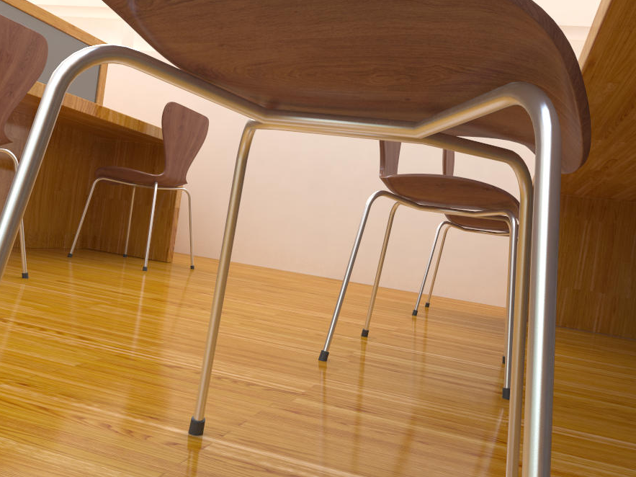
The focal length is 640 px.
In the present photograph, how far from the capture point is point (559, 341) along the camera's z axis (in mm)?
2219

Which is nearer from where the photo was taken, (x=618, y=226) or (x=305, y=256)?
(x=618, y=226)

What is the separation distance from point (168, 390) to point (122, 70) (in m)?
3.51

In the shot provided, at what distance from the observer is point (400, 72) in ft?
1.26

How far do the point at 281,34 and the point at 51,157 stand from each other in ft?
8.99

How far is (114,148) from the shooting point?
314 cm

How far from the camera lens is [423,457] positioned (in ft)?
2.60

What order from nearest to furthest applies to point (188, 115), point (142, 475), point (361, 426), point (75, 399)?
point (142, 475) → point (75, 399) → point (361, 426) → point (188, 115)

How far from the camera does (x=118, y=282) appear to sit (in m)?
2.03

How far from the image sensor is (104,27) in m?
4.32

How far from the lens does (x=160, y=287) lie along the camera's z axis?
6.78ft

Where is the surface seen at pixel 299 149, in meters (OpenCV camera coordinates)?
(-0.11, -0.51, 3.68)

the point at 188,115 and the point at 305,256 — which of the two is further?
the point at 305,256

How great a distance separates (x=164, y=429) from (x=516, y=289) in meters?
0.43

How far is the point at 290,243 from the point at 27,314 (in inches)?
95.2

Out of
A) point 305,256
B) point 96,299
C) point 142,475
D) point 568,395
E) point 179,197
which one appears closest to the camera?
point 142,475

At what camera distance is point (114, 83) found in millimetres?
4031

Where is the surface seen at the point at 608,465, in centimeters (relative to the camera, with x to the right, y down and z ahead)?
(40, 31, 88)

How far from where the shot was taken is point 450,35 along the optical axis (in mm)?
338

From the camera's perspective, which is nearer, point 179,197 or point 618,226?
point 618,226

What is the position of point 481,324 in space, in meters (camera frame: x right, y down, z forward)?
(0.61, 0.32, 2.38)

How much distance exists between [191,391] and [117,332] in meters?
0.40

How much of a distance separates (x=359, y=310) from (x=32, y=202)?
1.53 meters
